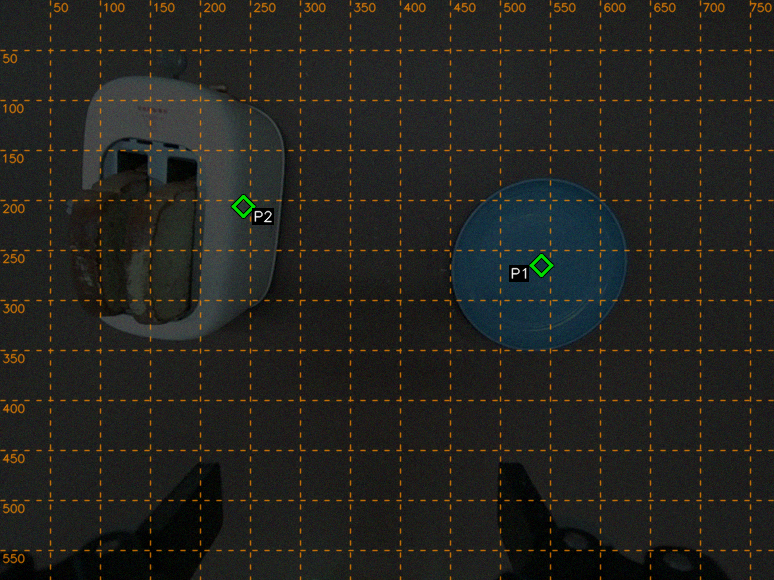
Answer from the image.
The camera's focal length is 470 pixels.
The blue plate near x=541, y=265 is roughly 0.200 meters across.
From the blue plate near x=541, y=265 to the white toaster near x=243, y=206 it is 0.336 meters.
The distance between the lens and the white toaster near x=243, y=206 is 0.410 meters.
